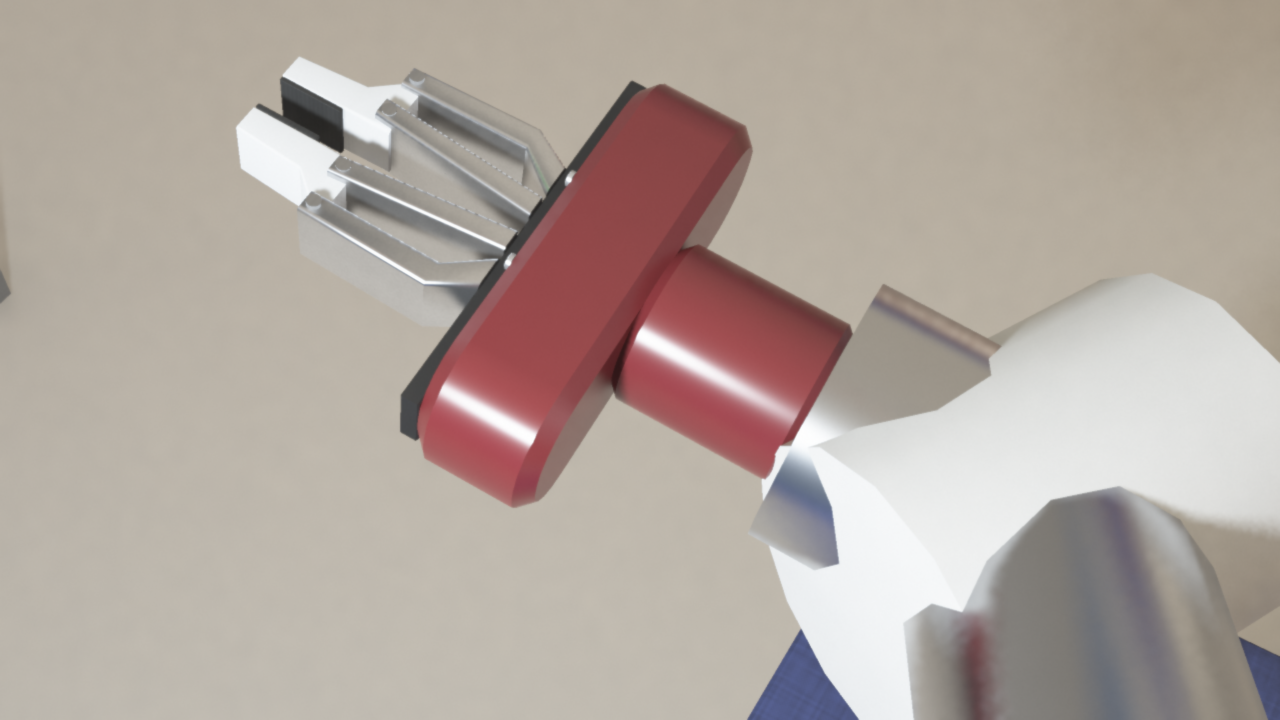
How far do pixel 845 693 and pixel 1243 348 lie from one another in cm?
14.9

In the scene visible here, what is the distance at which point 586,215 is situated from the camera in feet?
1.535

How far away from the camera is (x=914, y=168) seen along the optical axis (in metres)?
1.826

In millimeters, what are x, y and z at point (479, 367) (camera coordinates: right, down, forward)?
(-42, 2, 440)

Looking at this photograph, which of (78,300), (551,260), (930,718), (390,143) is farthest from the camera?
(78,300)

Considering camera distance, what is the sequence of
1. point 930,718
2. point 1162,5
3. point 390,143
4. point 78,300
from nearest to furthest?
point 930,718, point 390,143, point 78,300, point 1162,5

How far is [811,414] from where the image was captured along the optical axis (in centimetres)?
43.6

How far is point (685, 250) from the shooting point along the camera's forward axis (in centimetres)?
47.3

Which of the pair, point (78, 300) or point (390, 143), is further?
point (78, 300)

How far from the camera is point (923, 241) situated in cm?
176.2

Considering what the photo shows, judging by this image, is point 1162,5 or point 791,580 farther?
point 1162,5

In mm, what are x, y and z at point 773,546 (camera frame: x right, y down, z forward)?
(38, 52, 470)

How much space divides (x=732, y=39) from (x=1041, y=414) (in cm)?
156.4

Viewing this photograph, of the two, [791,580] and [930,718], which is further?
[791,580]

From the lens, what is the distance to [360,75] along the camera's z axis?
1892mm

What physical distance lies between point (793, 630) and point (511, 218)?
1050 mm

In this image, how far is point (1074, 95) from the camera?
74.81 inches

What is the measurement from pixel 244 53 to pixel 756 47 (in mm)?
587

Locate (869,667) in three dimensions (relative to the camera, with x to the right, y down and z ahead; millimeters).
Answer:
(64, 85, 464)

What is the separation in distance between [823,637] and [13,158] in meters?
1.535

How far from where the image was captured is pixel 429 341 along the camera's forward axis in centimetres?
166.7

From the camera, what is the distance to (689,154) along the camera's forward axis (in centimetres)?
48.3

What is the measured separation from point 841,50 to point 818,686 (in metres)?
1.425
